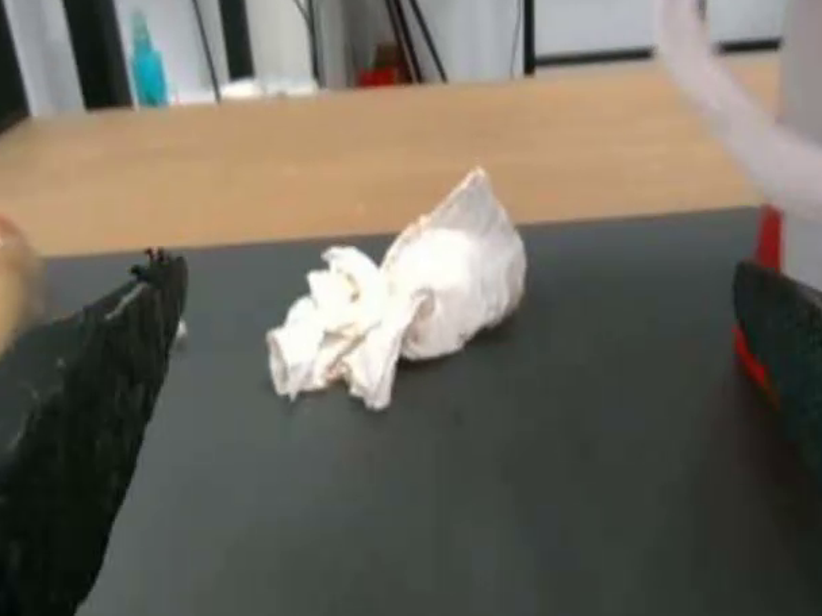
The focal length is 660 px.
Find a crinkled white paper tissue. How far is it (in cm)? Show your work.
Pixel: (449, 280)
Edge pixels: (272, 374), (519, 239)
Size in the image = sqrt((519 - 272)**2 + (374 - 239)**2) = 281 px
Real size ~ 11.4 cm
Depth = focal length * real size / size in the image = 660 * 11.4 / 281 = 26.8 cm
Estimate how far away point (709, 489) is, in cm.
21.2
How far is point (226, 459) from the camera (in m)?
0.240
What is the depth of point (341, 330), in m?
0.265
